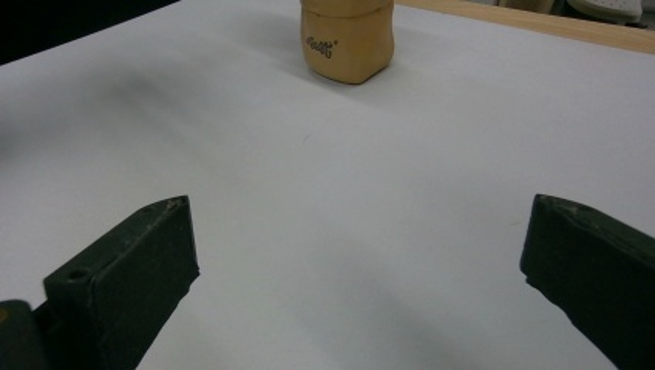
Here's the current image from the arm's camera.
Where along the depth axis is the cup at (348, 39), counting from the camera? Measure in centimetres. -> roughly 26.6 centimetres
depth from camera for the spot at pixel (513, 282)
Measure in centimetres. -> roughly 15.5 centimetres
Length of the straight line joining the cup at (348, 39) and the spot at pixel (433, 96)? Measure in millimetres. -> roughly 81 millimetres
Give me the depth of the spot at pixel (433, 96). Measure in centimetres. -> roughly 26.8 centimetres
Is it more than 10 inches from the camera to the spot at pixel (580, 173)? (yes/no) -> no
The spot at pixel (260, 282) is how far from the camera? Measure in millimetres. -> roughly 173 millimetres
